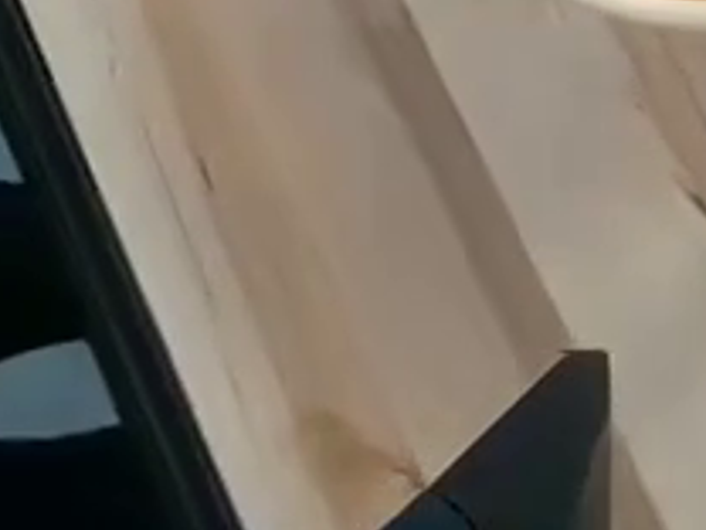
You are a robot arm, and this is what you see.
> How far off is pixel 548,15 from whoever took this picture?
8.2 inches.
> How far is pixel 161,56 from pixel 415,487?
4.5 inches.
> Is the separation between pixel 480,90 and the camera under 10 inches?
Yes.
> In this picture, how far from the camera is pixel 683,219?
7.8 inches.
